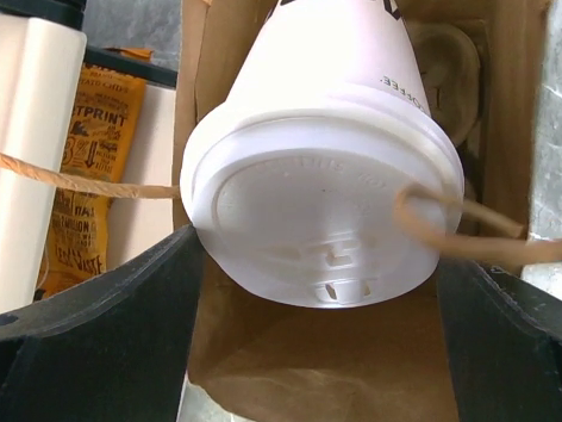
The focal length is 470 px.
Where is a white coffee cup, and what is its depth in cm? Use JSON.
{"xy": [298, 166], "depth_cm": 12.3}
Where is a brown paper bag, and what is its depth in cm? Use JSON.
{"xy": [353, 377], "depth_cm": 17.1}
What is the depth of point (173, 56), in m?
0.475
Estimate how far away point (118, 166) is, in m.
0.430
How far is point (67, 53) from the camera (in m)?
0.240
